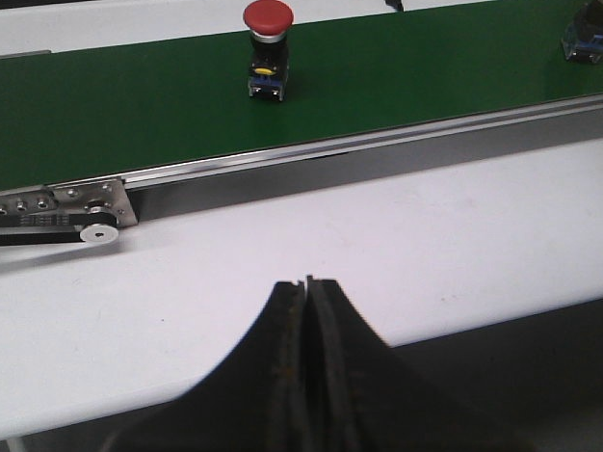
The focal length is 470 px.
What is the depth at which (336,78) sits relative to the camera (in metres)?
0.422

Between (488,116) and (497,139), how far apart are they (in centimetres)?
8.2

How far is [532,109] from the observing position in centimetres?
41.8

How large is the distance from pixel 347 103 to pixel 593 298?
10.40 inches

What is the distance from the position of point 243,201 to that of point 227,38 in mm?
158

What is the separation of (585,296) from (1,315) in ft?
1.532

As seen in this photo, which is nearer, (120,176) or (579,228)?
(120,176)

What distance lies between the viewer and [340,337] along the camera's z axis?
0.294ft

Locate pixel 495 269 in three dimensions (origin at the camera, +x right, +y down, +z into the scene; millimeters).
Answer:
(166, 37, 407)

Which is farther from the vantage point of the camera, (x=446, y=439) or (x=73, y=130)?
(x=73, y=130)

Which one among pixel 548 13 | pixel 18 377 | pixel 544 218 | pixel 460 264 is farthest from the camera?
pixel 548 13

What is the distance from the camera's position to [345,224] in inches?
16.74

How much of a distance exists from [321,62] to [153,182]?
0.188m

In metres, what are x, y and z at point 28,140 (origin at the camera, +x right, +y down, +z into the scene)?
(-0.214, -0.067, 0.372)

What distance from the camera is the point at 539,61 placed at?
441 millimetres

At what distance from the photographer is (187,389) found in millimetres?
348

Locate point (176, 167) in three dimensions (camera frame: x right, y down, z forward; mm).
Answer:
(-98, -46, 369)

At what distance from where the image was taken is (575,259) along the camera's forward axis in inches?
16.33

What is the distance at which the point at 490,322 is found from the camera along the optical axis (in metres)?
0.385

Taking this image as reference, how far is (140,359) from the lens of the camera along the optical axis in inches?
14.04

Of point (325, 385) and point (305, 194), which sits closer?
point (325, 385)

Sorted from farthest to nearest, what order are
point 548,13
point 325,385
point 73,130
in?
point 548,13
point 73,130
point 325,385

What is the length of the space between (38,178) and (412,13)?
1.242 ft
